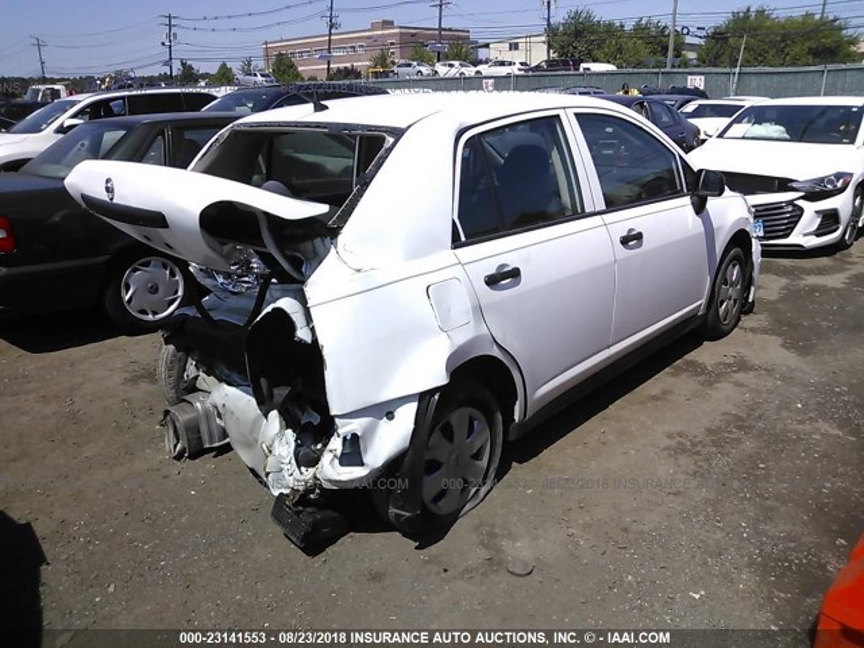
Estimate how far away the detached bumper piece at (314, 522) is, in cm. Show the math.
Opposite edges: (272, 506), (346, 532)
Real size ~ 32.5 cm
Size in pixels = sqrt((346 - 272)**2 + (532 - 506)**2) = 78 px
Focal length ~ 710 px
Distance = focal length * real size / size in pixels = 710 * 32.5 / 78 = 295.8 cm
